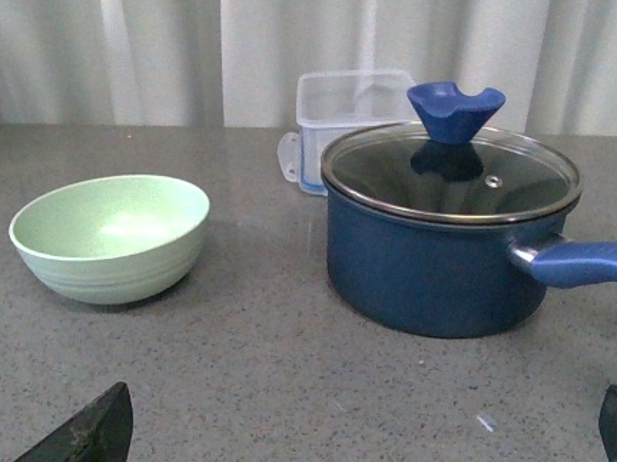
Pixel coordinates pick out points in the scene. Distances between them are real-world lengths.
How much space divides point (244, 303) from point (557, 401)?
8.30 inches

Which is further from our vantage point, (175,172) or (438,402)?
(175,172)

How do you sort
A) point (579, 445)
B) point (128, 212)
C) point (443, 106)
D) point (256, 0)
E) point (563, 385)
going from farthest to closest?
point (256, 0) → point (128, 212) → point (443, 106) → point (563, 385) → point (579, 445)

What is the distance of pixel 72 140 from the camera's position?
733 mm

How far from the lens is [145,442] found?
288mm

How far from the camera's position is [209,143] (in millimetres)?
719

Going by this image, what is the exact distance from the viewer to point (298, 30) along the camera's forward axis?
0.734m

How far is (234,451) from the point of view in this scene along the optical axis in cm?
28.3

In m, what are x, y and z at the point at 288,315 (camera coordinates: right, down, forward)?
(-0.014, 0.058, 0.390)

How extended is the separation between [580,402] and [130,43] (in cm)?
65.2

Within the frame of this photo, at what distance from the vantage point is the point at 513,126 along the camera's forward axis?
755 millimetres

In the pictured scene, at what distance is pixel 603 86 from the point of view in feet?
2.414

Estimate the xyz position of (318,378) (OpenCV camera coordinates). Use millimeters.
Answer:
(6, 87, 333)

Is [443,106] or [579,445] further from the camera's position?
[443,106]

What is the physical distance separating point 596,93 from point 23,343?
71.8cm

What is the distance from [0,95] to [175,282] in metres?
0.535

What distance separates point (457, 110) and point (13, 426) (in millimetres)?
311

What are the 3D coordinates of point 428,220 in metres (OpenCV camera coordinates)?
(0.068, -0.005, 0.323)

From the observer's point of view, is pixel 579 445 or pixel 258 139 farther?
pixel 258 139

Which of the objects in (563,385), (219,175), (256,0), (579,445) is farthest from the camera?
(256,0)

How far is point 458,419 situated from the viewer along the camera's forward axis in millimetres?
302

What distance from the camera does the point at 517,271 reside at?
34.1 centimetres

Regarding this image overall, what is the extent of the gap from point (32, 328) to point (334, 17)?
52.2cm
